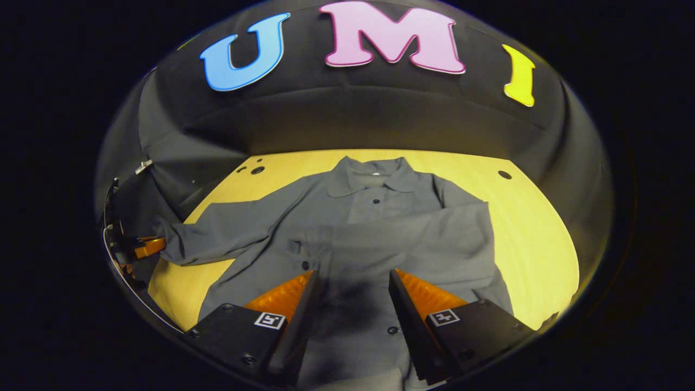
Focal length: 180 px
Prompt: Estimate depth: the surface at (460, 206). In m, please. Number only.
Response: 0.31

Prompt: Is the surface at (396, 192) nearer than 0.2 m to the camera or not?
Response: No

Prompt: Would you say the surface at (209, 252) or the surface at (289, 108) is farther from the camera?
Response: surface at (289, 108)

